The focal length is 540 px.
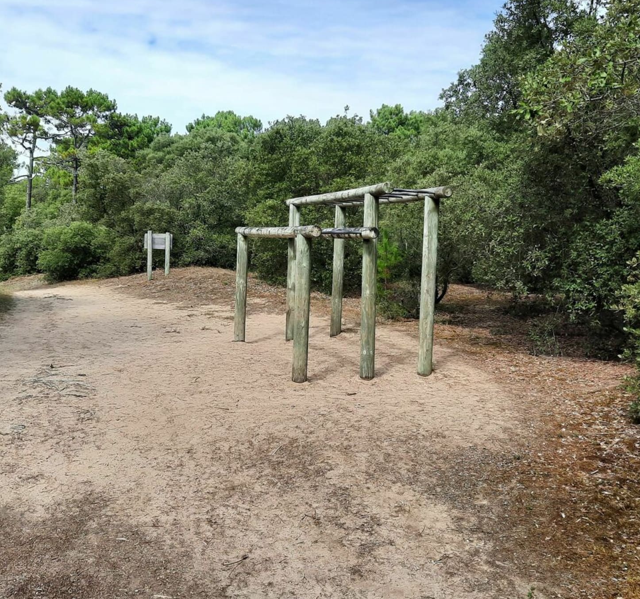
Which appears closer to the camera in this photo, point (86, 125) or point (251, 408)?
point (251, 408)

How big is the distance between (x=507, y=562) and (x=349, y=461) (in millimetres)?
1620

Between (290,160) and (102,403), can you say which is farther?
(290,160)

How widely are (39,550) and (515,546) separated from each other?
284 cm

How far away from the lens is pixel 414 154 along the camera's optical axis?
16509mm

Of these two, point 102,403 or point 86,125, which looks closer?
point 102,403

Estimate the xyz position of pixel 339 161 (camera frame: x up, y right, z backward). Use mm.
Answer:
(3895, 550, -15088)

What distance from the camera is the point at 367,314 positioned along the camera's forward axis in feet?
22.7

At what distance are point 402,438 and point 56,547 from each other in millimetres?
3020

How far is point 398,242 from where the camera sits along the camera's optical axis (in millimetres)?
12613

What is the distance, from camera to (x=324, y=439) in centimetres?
501

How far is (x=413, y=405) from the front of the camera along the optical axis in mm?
6029

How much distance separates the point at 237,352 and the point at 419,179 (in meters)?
7.97

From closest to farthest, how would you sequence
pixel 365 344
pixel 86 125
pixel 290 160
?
1. pixel 365 344
2. pixel 290 160
3. pixel 86 125

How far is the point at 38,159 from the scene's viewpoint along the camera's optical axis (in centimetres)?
3249

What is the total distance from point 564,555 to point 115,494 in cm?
299

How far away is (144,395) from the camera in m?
6.18

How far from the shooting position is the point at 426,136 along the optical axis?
20710mm

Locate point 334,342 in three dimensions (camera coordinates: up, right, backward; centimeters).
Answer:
(-73, 24, -924)

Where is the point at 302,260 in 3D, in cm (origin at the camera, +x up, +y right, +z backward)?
(49, -22, -673)

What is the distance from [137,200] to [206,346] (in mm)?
13383

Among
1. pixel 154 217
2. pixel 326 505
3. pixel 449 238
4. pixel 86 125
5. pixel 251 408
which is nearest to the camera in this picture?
pixel 326 505

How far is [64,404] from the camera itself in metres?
5.72
